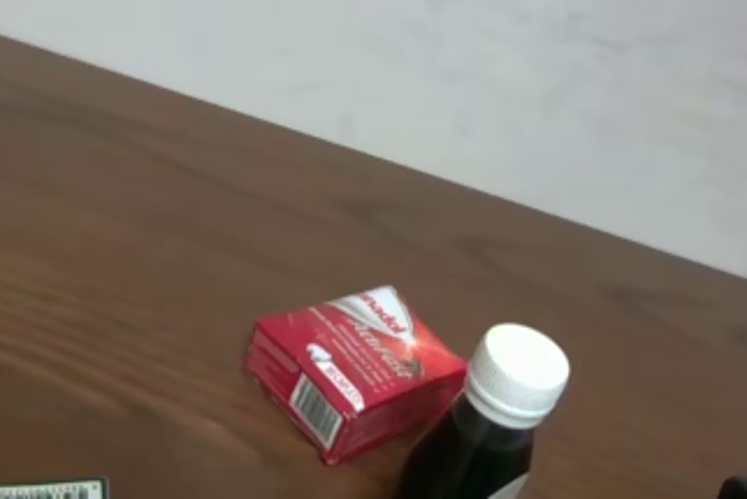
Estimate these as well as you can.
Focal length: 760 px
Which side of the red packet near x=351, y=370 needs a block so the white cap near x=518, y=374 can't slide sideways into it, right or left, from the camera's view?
right

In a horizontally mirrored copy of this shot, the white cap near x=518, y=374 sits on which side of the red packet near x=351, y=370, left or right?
left

